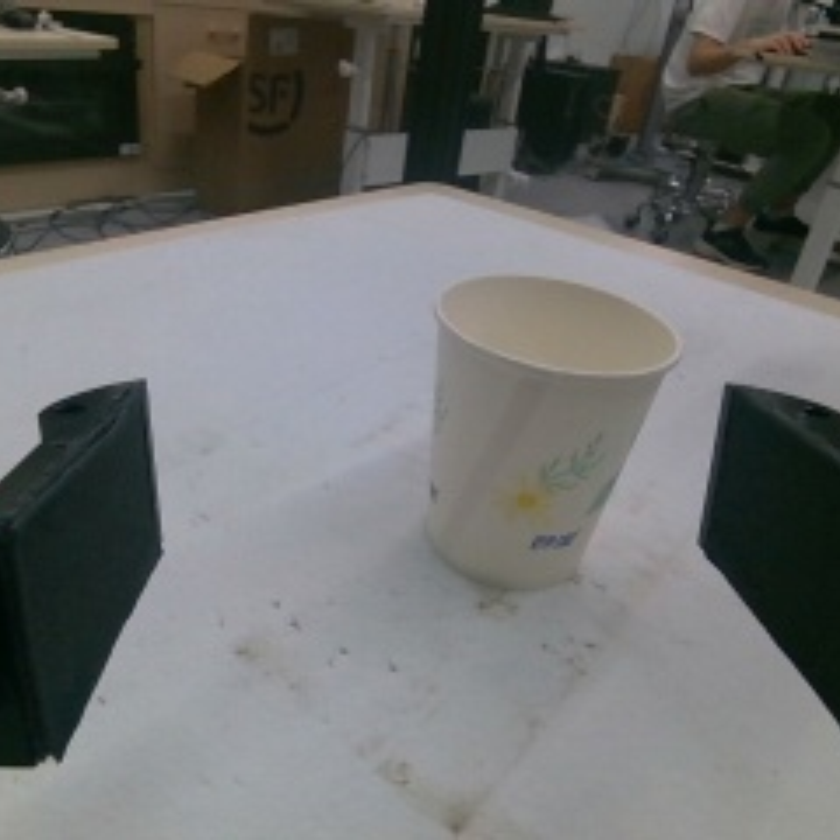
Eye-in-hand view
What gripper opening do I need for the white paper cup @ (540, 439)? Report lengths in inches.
2 inches, roughly.
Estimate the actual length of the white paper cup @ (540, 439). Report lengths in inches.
4 inches.
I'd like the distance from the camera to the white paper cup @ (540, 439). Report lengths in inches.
I'd say 8 inches.
